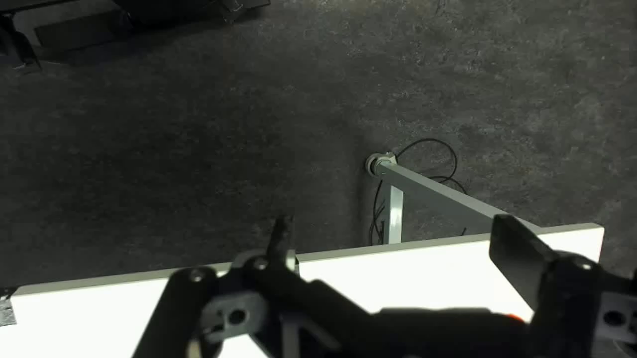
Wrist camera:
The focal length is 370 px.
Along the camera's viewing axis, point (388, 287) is 524 millimetres out.
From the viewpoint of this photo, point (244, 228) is 1274 millimetres away.
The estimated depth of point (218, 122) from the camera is 1166 millimetres.
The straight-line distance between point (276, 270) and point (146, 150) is 1159 millimetres.
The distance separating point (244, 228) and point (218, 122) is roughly 374 millimetres.
